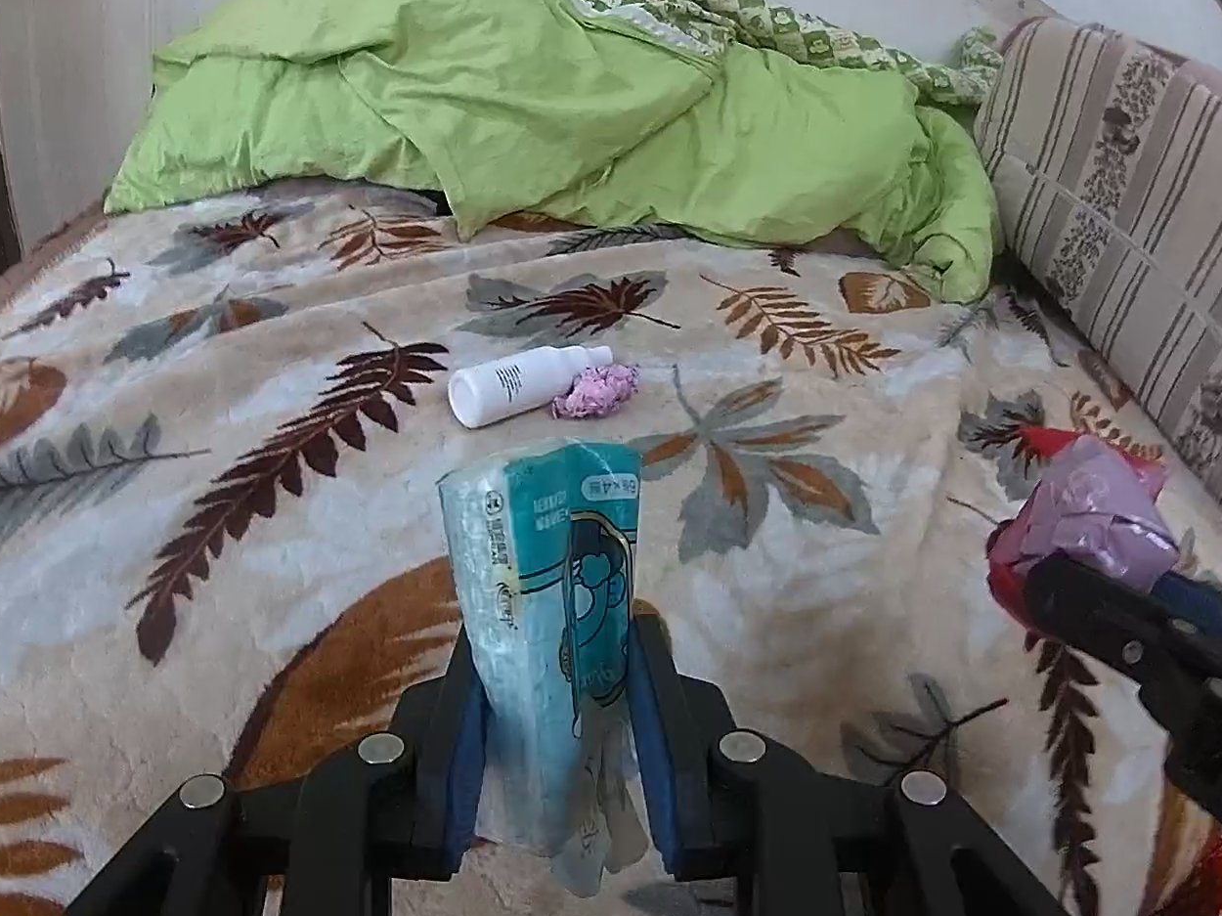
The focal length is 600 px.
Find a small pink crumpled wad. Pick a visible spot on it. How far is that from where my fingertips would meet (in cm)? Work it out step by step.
Where the fingertips would meet: at (561, 635), depth ≈ 13.1 cm
Small pink crumpled wad: at (595, 394), depth ≈ 30.7 cm
Ahead = object depth - fingertip depth = 30.7 - 13.1 = 17.6 cm
Right of the fingertips ≈ 1.7 cm
Down from the fingertips ≈ -7.8 cm
Total distance = √(ahead² + right² + down²) = √(17.6² + 1.7² + (-7.8)²) = 19.3 cm
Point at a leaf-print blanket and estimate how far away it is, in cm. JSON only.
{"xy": [77, 531], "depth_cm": 20.4}
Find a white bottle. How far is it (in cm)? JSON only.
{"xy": [522, 386], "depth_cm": 29.3}
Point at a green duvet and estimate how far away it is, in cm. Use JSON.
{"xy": [566, 110], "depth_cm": 49.0}
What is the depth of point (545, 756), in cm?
9.4
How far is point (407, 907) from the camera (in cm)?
12.7
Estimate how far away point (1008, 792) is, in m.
0.156
